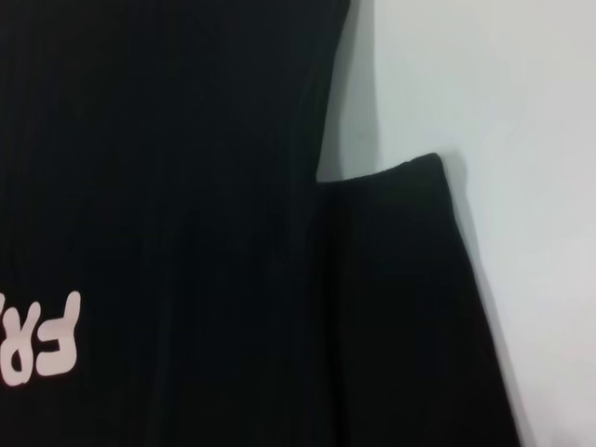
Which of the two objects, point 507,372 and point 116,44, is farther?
point 116,44

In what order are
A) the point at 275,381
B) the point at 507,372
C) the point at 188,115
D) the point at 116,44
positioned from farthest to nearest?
the point at 116,44
the point at 188,115
the point at 275,381
the point at 507,372

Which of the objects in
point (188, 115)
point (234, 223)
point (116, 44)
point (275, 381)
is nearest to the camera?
point (275, 381)

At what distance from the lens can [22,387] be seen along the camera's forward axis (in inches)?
13.04

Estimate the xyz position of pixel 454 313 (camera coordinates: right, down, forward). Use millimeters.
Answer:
(57, 33, 213)

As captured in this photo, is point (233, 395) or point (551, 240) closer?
point (551, 240)

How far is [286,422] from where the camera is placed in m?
0.235

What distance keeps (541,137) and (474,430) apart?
4.37 inches

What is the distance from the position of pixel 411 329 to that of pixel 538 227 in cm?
6.0

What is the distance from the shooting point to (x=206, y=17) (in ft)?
1.117

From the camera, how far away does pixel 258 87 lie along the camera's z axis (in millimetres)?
301

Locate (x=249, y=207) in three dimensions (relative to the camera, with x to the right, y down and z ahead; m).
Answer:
(-0.027, -0.009, 0.279)

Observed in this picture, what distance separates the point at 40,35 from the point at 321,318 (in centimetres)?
34.6

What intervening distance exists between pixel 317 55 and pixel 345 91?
0.025 meters

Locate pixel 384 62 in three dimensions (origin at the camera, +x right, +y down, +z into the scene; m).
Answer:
(0.038, -0.076, 0.265)

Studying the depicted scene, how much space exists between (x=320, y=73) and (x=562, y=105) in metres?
0.111

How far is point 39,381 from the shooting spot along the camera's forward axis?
325mm

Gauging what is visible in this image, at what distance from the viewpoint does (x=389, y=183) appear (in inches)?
9.56

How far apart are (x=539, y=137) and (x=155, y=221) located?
0.199 m

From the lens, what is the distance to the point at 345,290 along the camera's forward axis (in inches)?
9.43

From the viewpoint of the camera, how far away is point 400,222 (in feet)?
0.771

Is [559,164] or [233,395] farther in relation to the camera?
[233,395]

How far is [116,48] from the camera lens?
0.381 m
